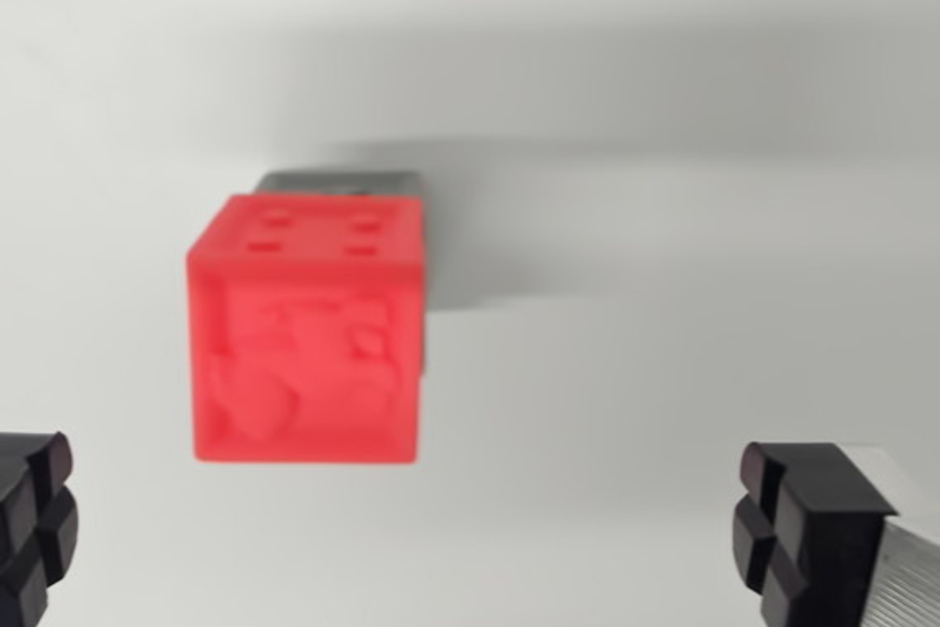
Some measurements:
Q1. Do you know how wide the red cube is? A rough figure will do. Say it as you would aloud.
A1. Five centimetres.

